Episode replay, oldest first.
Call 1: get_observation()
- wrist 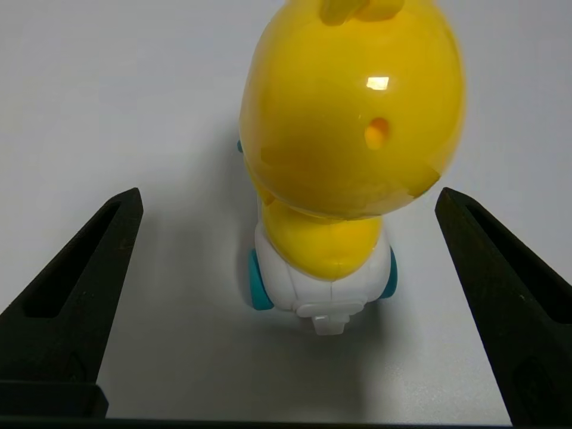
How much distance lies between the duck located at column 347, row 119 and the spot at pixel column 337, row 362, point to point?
116mm
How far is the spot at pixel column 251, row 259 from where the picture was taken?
153mm
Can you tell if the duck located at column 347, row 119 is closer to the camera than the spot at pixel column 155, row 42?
yes
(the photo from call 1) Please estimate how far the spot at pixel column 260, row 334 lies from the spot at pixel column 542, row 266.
107mm
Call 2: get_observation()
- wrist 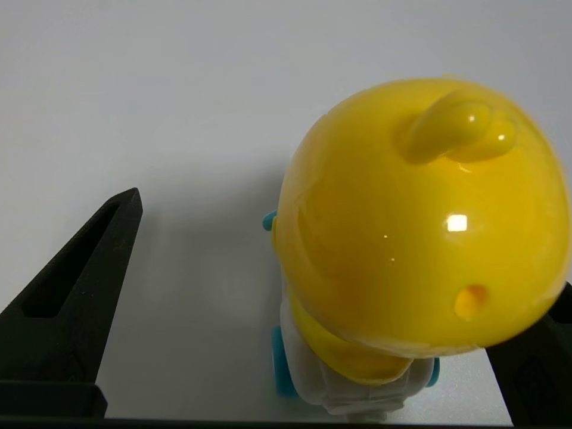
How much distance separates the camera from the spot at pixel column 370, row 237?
67mm
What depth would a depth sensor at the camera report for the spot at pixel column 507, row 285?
67mm
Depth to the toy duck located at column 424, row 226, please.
65mm
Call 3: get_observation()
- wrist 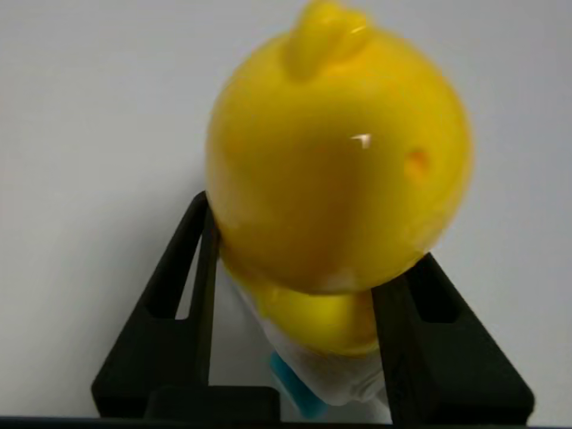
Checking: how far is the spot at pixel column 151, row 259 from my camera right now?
173mm
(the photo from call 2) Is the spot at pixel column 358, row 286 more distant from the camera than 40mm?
yes
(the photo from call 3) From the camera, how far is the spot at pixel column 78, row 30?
240mm
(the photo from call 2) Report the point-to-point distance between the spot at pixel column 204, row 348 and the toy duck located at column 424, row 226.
119mm
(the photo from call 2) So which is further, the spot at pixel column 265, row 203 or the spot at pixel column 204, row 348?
the spot at pixel column 265, row 203
